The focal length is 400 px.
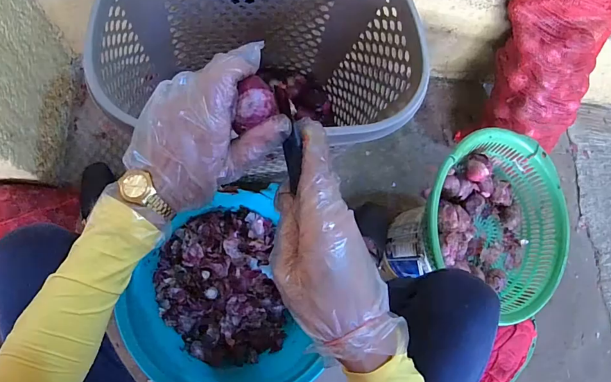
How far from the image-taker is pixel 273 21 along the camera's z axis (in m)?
0.720

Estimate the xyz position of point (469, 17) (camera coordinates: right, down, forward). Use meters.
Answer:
(0.359, -0.358, 0.733)

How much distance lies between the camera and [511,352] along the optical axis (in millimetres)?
709

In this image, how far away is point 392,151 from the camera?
2.998 feet

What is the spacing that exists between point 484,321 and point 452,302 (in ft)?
0.145

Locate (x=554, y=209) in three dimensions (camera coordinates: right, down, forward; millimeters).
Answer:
(477, 36, 646)

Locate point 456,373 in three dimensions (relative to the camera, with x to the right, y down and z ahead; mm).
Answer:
(165, 190, 367)

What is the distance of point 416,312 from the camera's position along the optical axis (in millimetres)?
433

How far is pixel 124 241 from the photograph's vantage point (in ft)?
0.930

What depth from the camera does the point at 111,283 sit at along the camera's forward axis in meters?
0.279

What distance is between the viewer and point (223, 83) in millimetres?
265

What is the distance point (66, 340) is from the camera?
0.256 m

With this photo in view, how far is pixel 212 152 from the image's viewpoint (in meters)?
0.288

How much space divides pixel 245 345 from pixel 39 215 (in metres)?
0.477

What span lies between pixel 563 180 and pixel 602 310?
454 mm

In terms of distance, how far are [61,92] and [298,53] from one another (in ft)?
1.719
